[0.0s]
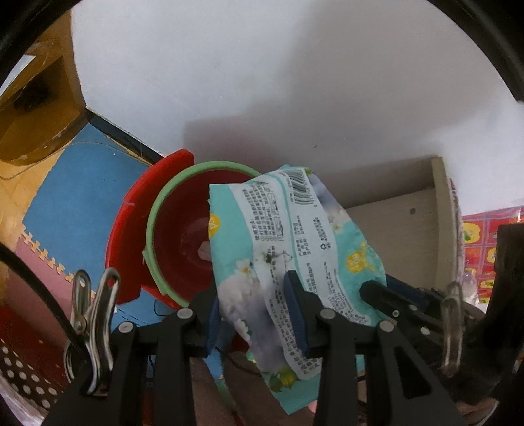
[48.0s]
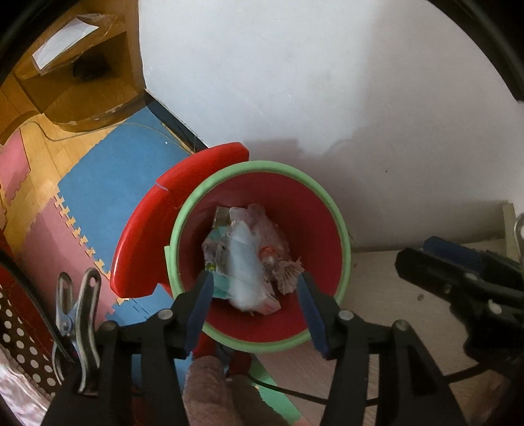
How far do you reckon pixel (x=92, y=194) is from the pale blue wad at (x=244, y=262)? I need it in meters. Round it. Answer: 0.68
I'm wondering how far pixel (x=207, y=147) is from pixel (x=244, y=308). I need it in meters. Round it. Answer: 0.52
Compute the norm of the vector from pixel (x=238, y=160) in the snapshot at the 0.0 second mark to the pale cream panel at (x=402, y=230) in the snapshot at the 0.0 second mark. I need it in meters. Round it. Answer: 0.40
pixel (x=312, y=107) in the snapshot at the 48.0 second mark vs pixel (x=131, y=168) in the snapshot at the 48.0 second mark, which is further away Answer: pixel (x=131, y=168) in the snapshot at the 48.0 second mark
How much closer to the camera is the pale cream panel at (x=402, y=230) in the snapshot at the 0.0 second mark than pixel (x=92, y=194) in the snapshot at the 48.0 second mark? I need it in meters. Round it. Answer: 0.31
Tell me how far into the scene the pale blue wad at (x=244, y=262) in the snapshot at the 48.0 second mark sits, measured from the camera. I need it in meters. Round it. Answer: 0.31
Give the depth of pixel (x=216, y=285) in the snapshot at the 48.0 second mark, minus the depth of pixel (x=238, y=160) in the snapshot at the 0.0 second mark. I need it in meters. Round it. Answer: -0.18
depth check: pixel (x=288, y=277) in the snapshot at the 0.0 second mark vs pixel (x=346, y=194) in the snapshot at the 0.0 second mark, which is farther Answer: pixel (x=346, y=194) in the snapshot at the 0.0 second mark
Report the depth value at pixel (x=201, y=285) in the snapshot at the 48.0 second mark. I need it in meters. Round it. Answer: 0.10
